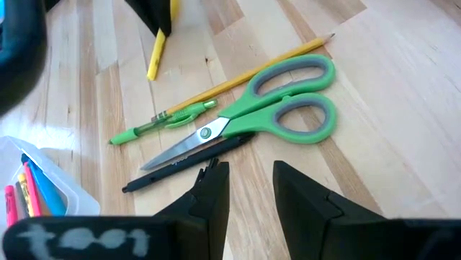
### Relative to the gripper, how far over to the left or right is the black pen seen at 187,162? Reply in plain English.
I'd say 2 inches to the left.

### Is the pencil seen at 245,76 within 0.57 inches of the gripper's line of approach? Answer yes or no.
No

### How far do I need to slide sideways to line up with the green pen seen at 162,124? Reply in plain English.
Probably 3 inches to the left.

